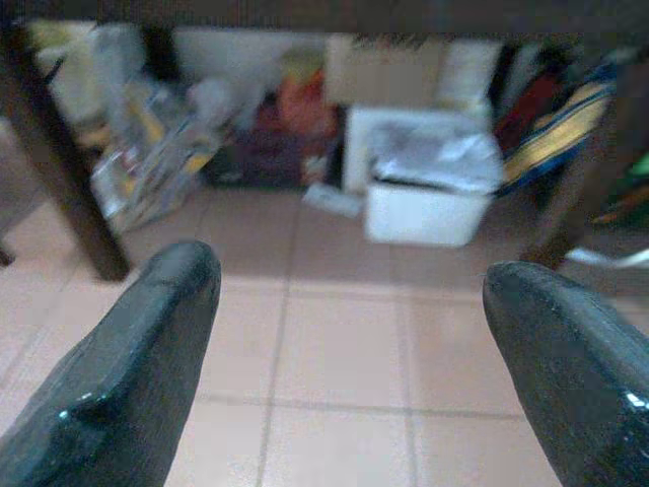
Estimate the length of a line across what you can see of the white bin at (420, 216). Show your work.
Physical span: about 28.7 cm
Edges: (366, 210), (479, 223)
Apparent span = sqrt((479 - 366)^2 + (223 - 210)^2) = 114 px
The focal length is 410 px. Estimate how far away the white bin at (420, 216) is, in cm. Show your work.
Depth = focal length * physical span / apparent span = 410 * 28.7 / 114 = 103.2 cm
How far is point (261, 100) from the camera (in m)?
1.218
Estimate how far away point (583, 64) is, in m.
1.090
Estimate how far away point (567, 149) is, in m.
0.956
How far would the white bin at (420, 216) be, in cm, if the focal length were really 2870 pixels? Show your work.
Depth = focal length * physical span / apparent span = 2870 * 28.7 / 114 = 722.5 cm
